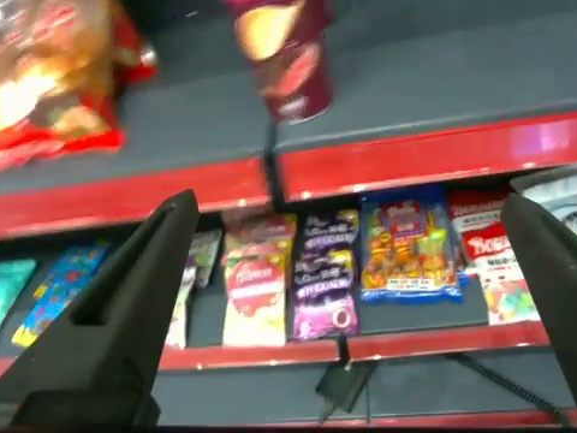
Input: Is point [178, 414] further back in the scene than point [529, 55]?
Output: Yes.
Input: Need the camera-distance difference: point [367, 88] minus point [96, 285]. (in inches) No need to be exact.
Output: 10
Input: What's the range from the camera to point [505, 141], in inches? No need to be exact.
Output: 11
